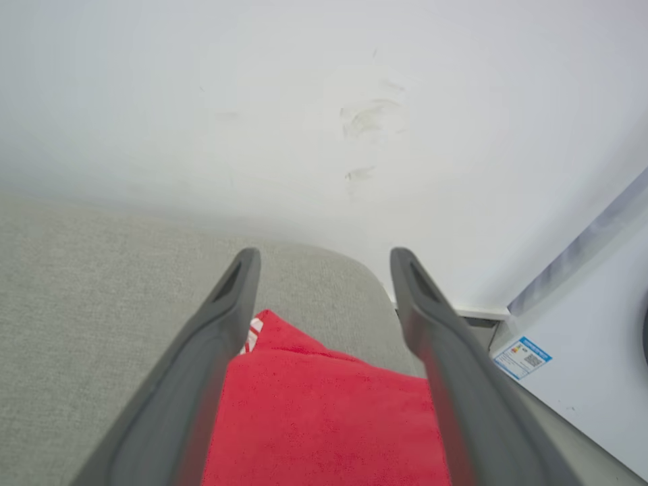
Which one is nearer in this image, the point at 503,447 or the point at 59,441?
the point at 503,447

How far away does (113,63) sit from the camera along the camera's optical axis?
40.5 cm

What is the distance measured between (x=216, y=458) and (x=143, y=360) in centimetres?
9.5

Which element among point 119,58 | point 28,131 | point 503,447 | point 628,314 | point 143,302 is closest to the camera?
point 503,447

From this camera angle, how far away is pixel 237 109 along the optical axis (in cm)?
45.8

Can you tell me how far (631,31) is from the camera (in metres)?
0.441

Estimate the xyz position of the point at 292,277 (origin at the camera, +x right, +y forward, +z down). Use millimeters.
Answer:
(-34, 358, 37)

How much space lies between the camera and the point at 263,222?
583 millimetres

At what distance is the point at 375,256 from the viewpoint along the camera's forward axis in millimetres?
664

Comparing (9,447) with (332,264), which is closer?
(9,447)

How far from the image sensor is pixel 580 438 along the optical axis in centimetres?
72.0

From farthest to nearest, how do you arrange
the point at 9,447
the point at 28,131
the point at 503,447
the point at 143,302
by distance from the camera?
the point at 28,131 > the point at 143,302 > the point at 9,447 > the point at 503,447

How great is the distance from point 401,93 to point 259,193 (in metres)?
0.267

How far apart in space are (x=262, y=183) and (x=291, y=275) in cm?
22.8

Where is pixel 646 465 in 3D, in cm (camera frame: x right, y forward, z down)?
(67.0, 64.5, 46.4)

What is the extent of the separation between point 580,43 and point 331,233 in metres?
0.470

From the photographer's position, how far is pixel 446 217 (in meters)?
0.622

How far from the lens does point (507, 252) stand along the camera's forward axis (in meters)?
0.706

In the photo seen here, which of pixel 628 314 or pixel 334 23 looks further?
pixel 628 314

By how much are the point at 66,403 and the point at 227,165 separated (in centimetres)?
37.9

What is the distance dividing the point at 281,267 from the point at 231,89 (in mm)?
260

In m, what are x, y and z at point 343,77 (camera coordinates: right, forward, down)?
(0.027, 0.445, -0.227)

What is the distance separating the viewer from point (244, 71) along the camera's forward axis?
1.403 ft
